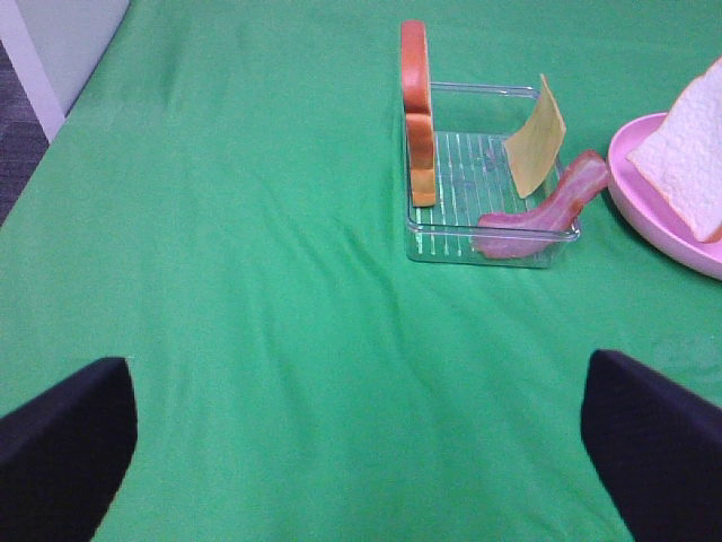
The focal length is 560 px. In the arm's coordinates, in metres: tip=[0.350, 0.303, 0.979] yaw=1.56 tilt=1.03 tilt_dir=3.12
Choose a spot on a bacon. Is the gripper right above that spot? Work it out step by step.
Bacon: pixel (588, 175)
Spot straight below the gripper: below the image
Offset right in the image ≈ 0.184 m
Offset up in the image ≈ 0.258 m
Image right, in the arm's axes = (cos(yaw), sin(yaw)) = (cos(1.56), sin(1.56)) = (0.011, 1.000)
Image up, in the arm's axes = (-sin(yaw), cos(yaw)) = (-1.000, 0.011)
Move = offset right · image right + offset up · image up = 0.184 · (0.011, 1.000) + 0.258 · (-1.000, 0.011) = (-0.256, 0.187) m
Goal = tip + move = (0.350, 0.303) + (-0.256, 0.187) = (0.094, 0.490) m
Distance to move = √((-0.256)² + 0.187²) = 0.317 m
Lined up (within 0.02 m)? 0.317 ≥ 0.02, so no
